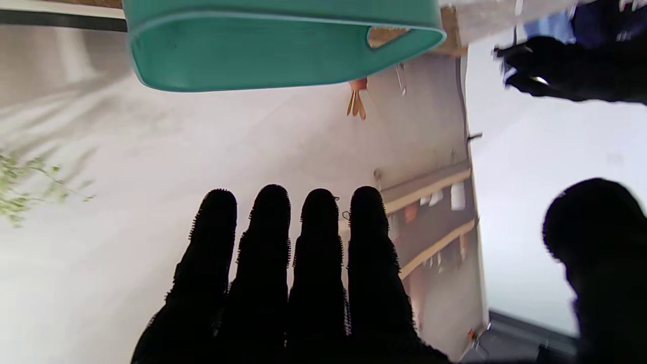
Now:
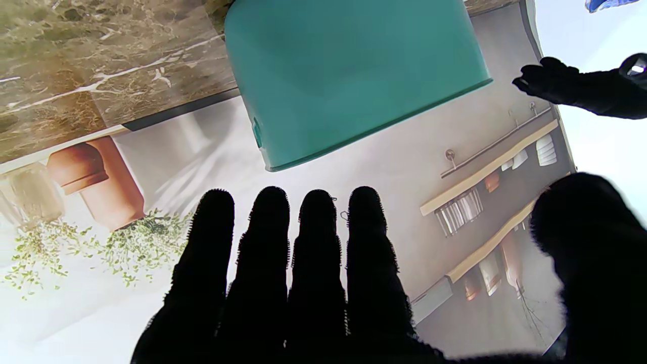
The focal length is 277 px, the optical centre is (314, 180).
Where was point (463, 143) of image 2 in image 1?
[390, 167]
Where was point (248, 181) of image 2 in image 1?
[142, 142]
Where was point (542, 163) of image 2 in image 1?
[453, 206]
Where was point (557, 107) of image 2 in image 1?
[471, 158]
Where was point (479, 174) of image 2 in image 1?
[401, 201]
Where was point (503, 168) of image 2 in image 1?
[422, 201]
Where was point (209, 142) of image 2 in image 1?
[95, 76]
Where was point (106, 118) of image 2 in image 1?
out of view
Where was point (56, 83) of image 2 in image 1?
out of view
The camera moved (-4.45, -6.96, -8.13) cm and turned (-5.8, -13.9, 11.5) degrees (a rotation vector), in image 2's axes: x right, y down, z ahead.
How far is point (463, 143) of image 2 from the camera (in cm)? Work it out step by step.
Match in image 1: (390, 167)
Lens distortion: small
Without the rotation = (390, 167) rotated by (5.8, 13.9, -11.5) degrees = (462, 112)
Shift in y = 112 − 143 = -31 px
Pixels from centre = 112 − 180 = -68 px
Depth = (focal length × move down − pixels from centre × move ahead) / shift = (277 × (-6.96) − (-68) × (-8.13)) / (-31) = (-1927.92 − 552.84) / (-31) = -2480.76 / (-31) = 80.0 cm
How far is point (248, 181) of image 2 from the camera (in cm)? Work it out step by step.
Match in image 1: (142, 142)
Lens distortion: small
Without the rotation = (142, 142) rotated by (5.8, 13.9, -11.5) degrees = (216, 144)
Shift in y = 144 − 181 = -37 px
Pixels from centre = 144 − 180 = -36 px
Depth = (focal length × move down − pixels from centre × move ahead) / shift = (277 × (-6.96) − (-36) × (-8.13)) / (-37) = (-1927.92 − 292.68) / (-37) = -2220.6 / (-37) = 60.0 cm
